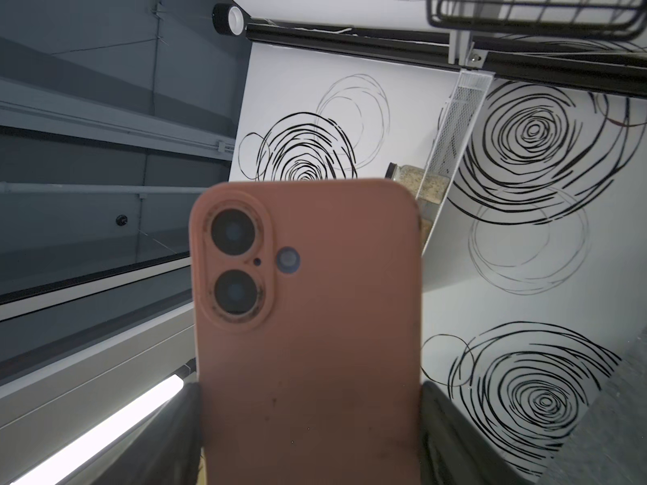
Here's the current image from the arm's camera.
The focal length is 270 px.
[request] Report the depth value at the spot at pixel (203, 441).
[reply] 3.3 inches
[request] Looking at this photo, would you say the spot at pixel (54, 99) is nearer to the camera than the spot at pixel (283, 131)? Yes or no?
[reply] no
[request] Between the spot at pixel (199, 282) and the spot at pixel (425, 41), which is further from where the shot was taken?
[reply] the spot at pixel (425, 41)
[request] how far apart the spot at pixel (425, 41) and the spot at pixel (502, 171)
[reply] 11.3 inches
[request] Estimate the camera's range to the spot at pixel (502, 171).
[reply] 22.1 inches
